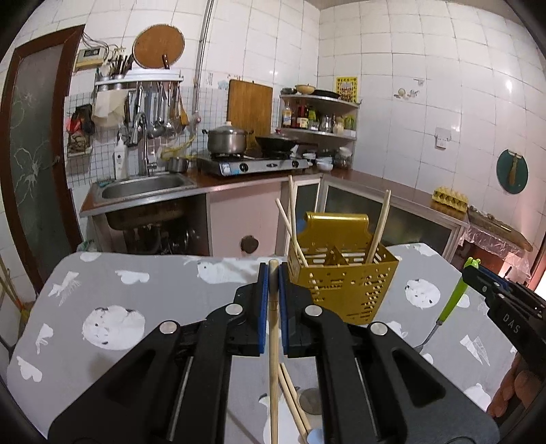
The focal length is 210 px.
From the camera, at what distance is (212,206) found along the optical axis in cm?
105.5

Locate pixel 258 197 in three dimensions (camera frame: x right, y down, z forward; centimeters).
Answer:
(-8.7, -12.3, 127.4)

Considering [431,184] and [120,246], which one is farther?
[431,184]

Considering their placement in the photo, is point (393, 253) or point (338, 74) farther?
point (338, 74)

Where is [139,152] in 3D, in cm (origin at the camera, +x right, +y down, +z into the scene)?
(-85.9, -41.7, 112.1)

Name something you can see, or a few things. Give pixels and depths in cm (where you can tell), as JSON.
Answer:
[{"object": "yellow perforated utensil caddy", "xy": [345, 287], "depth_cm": 26.2}, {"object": "steel pot", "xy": [227, 140], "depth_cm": 115.8}, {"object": "dark wok", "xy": [275, 143], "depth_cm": 139.4}, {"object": "sink", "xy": [143, 186], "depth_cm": 93.6}, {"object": "gas stove", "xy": [253, 164], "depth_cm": 118.7}, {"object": "single wooden chopstick", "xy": [274, 359]}]

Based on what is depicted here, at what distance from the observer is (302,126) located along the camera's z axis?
1.753 m

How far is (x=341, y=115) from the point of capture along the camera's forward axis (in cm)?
181.5

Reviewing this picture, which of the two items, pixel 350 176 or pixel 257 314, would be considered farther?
pixel 350 176

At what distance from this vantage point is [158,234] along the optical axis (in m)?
1.098

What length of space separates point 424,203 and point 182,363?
1428mm

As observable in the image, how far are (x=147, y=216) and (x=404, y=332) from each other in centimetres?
104.4

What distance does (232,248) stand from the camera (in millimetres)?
1273

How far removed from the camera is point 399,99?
138.6 centimetres

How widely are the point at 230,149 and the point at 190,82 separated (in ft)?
2.090

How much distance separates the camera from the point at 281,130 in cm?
184.5

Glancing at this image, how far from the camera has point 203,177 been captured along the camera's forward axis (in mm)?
1149

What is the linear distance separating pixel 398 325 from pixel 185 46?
1.786 meters
